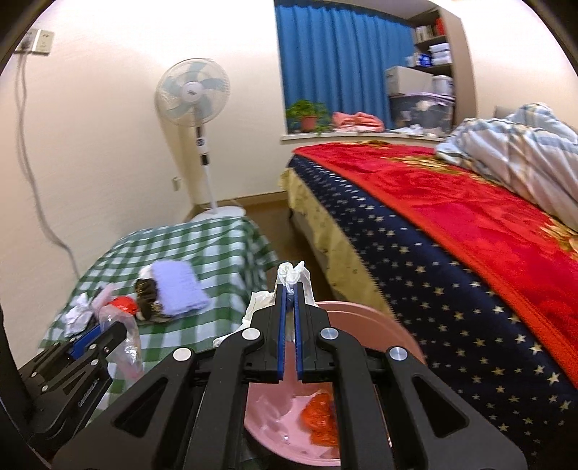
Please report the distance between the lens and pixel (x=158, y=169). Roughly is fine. That's 100 cm.
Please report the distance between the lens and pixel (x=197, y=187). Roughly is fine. That's 152 cm.
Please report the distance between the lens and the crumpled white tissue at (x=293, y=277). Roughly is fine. That's 13 cm.
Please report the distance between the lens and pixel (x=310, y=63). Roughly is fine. That's 172 cm.
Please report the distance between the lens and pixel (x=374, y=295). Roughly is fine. That's 34 cm.
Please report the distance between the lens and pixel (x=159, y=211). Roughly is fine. That's 100 cm.
